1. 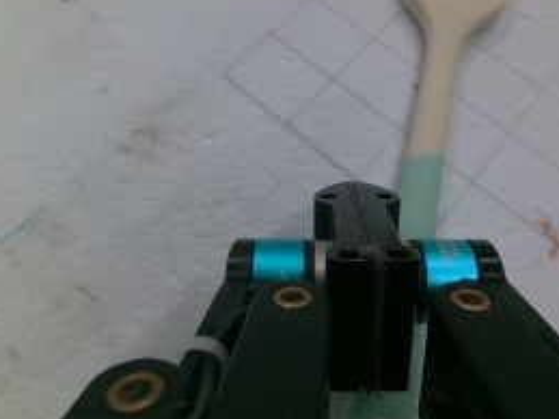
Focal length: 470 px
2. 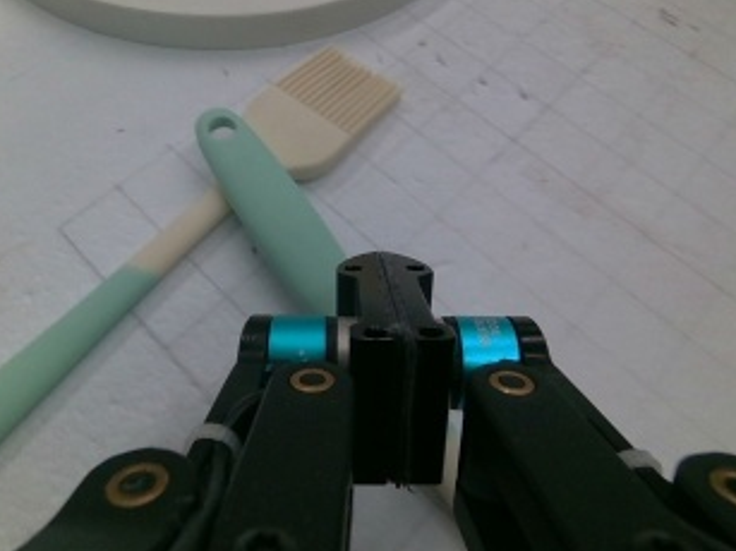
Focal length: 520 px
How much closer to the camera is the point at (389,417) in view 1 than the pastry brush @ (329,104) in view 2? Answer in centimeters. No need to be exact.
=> 7
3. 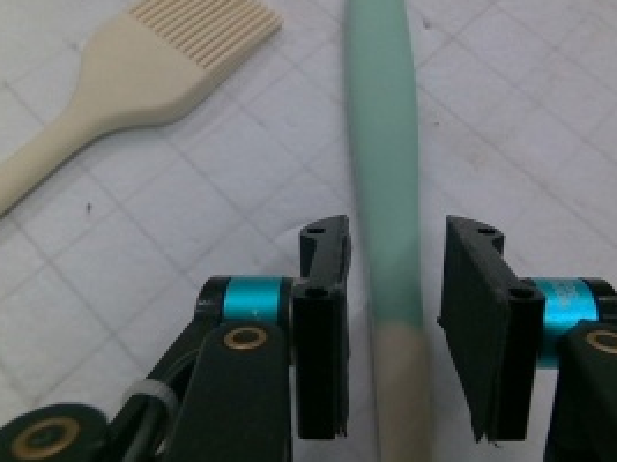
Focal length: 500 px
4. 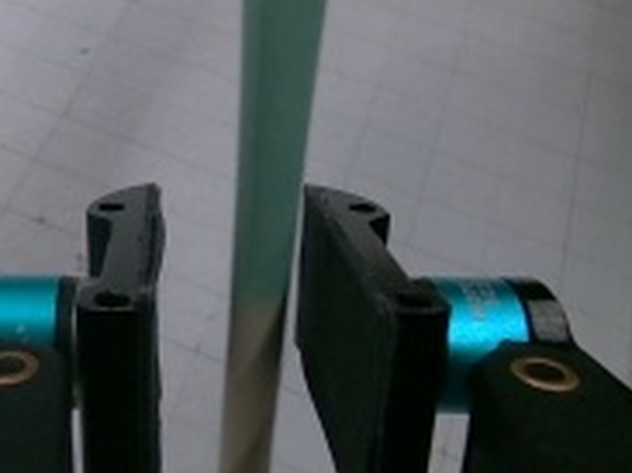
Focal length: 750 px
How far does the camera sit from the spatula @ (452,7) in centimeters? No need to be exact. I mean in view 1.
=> 13
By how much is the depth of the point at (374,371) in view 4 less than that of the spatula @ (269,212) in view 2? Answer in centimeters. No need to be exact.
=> 5
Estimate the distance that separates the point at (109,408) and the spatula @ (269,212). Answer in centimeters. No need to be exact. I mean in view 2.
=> 6
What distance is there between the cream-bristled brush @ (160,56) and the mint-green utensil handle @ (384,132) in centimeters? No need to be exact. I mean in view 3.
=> 6
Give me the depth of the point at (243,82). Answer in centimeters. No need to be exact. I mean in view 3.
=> 14
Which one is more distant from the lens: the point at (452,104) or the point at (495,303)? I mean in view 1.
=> point at (452,104)
